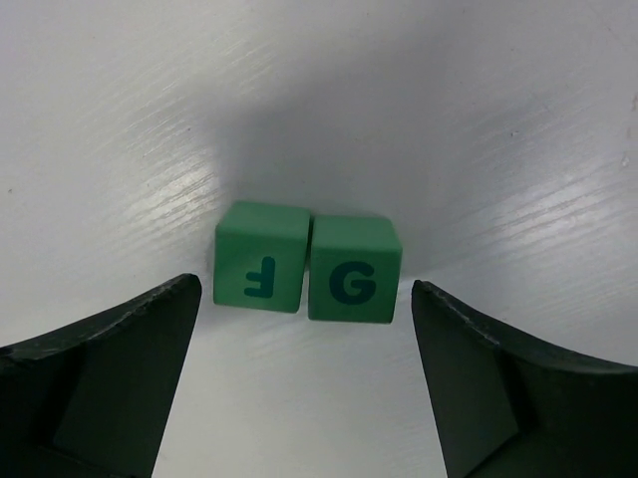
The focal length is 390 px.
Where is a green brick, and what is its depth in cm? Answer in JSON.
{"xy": [260, 238], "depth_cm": 12.2}
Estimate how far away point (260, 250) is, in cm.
12.3
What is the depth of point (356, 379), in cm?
18.2
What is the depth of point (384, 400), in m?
0.187
